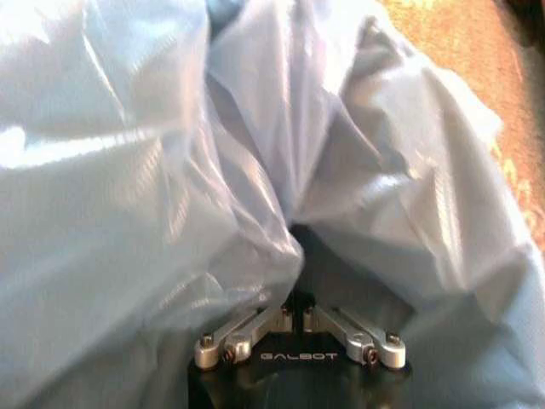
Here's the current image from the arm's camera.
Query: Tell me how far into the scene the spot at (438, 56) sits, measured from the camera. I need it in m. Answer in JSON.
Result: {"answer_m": 0.454}
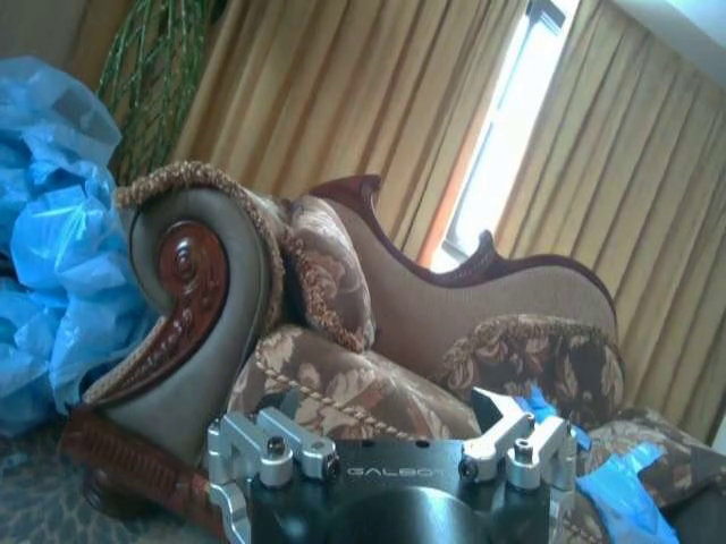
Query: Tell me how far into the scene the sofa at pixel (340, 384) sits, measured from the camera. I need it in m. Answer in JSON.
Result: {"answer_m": 0.778}
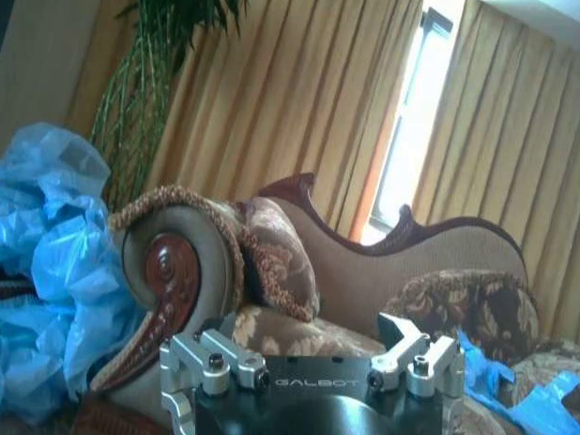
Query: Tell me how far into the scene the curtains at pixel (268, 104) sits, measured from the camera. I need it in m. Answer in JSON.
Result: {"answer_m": 2.217}
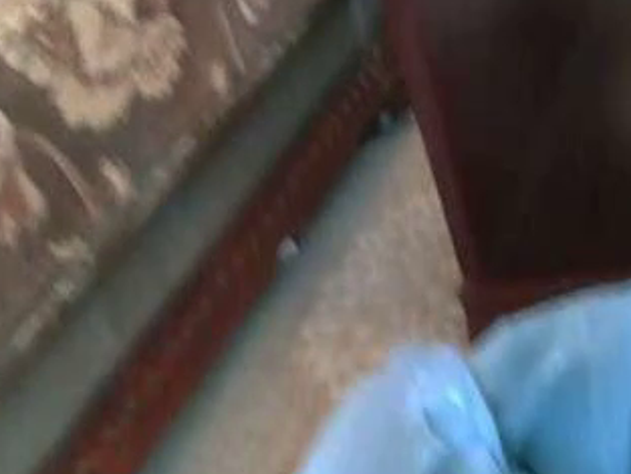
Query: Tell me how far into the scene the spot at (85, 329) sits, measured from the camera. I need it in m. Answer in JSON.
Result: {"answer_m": 0.739}
